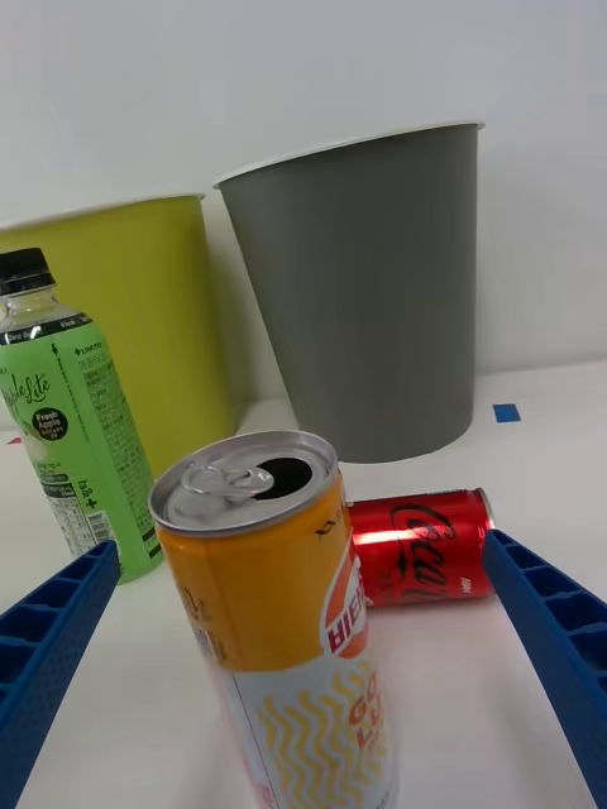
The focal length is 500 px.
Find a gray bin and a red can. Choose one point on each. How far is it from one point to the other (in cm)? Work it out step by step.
Gray bin: at (368, 290), depth ≈ 33.9 cm
Red can: at (419, 546), depth ≈ 23.1 cm
Gap in the image plane ≈ 14.5 cm
Depth gap = 33.9 - 23.1 = 10.8 cm
Total distance = sqrt(gap in the image plane^2 + depth gap^2) = sqrt(14.5^2 + 10.8^2) = 18.1 cm
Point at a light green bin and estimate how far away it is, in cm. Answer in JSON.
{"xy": [139, 315], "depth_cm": 38.9}
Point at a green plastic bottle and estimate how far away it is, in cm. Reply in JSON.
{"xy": [71, 425], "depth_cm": 27.5}
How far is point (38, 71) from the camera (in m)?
0.465
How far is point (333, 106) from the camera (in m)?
0.440
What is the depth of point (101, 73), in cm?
45.8
